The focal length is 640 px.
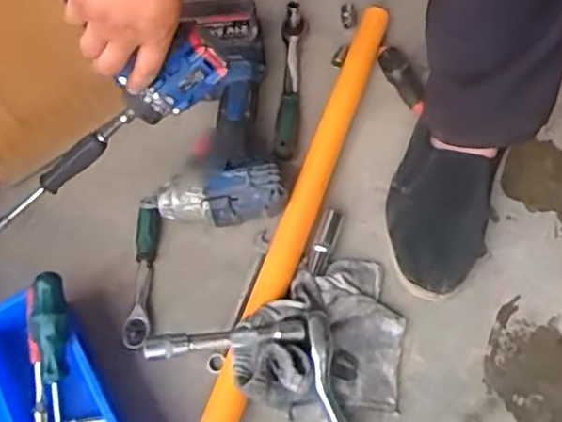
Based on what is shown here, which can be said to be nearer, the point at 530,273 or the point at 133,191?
the point at 530,273

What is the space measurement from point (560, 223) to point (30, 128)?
0.58m

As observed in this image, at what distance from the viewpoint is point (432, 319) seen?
638mm

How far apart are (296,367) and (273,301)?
0.240 feet

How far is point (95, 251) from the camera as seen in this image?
0.70 m

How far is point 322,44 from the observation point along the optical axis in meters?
0.79

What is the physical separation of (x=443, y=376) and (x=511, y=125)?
0.823ft

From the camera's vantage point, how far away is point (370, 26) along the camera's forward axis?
0.77 metres

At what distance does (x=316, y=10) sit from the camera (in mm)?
798

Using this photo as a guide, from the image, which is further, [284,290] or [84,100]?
[84,100]

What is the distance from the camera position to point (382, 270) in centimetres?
65.9

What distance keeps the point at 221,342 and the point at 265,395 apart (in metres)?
0.06

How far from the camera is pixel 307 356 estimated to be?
582 mm

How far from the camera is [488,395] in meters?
0.61

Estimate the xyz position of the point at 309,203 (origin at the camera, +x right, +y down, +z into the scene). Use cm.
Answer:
(3.0, -0.8, 67.7)

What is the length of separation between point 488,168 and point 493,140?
0.100 feet

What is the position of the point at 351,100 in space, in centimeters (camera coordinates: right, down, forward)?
(8.1, -12.7, 72.3)

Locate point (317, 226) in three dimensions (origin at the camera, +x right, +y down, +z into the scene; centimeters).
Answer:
(3.9, 1.6, 67.6)

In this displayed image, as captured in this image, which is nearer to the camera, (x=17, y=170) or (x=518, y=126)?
(x=518, y=126)

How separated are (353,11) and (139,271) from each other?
420 millimetres

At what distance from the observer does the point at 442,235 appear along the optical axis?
2.092ft
